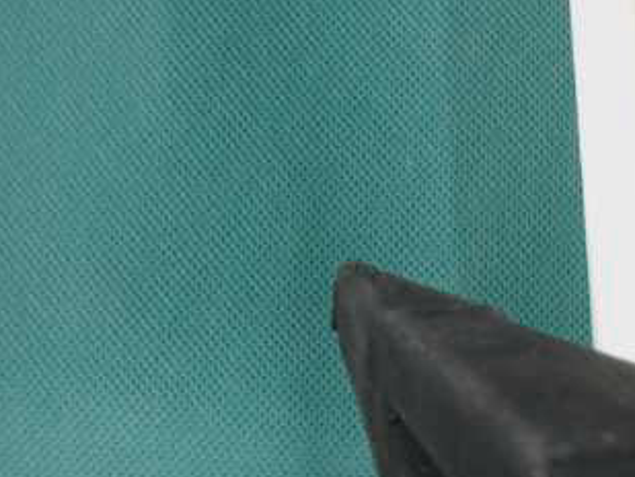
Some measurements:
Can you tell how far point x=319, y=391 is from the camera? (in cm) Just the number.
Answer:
24.7
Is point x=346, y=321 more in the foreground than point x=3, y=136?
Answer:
yes
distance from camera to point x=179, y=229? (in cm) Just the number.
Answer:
24.8
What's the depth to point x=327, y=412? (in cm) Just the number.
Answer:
24.6
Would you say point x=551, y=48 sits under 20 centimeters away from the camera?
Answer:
no
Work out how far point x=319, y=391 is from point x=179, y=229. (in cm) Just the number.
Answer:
4.0
